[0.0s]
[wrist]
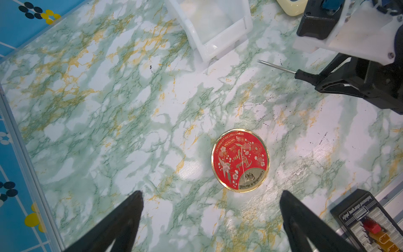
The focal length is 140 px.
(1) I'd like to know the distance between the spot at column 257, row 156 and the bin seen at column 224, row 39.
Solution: roughly 21.5 cm
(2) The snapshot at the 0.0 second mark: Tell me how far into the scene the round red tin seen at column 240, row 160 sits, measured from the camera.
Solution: It's roughly 23.9 cm from the lens.
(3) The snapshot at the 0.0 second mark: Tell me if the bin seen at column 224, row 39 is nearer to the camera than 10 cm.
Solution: nope
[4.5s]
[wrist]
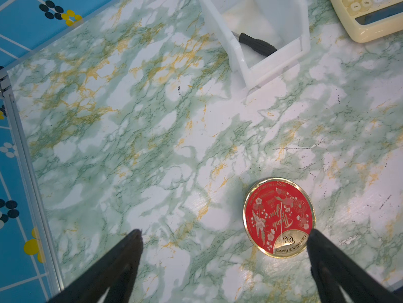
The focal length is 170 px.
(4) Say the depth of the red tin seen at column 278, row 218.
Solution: Somewhere near 22.8 cm.
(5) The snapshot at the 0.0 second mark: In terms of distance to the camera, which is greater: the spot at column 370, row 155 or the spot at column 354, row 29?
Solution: The spot at column 370, row 155 is further away.
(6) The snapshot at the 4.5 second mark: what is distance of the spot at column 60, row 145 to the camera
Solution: 37.2 cm or so.
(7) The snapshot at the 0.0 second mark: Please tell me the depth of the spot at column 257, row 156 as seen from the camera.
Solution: The camera is 23.8 cm from the spot at column 257, row 156.
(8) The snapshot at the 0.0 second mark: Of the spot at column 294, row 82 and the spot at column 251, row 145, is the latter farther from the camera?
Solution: nope
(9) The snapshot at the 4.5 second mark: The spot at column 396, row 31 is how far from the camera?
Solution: 23.2 cm, roughly.
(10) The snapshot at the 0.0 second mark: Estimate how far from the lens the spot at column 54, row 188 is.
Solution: I'd estimate 29.3 cm.
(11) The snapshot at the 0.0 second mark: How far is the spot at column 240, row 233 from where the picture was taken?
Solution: Somewhere near 25.5 cm.
